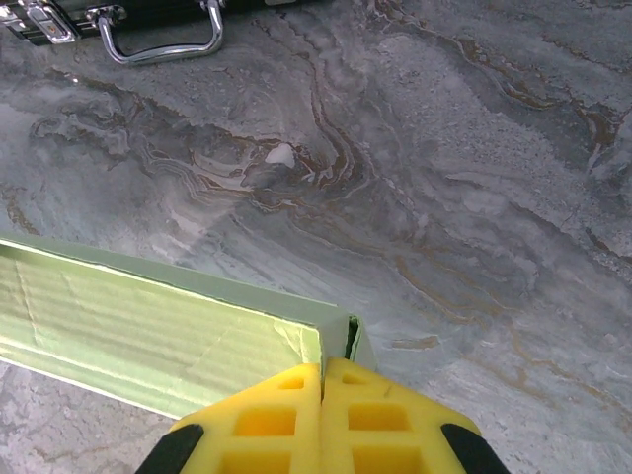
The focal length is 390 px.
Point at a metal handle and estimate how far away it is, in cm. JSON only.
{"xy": [104, 17], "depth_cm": 30.9}
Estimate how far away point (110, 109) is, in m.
0.313
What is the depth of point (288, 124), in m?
0.274
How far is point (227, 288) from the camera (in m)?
0.118
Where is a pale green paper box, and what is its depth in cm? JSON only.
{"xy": [168, 340], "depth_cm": 11.8}
